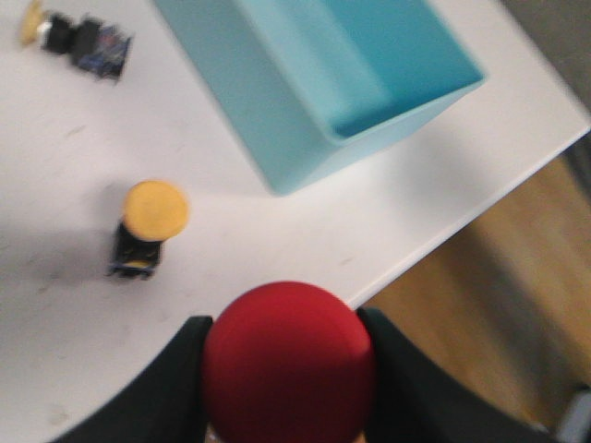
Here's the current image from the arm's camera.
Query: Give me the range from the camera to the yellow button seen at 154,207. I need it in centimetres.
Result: 27.4 centimetres
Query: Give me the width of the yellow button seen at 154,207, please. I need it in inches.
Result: 1.5 inches
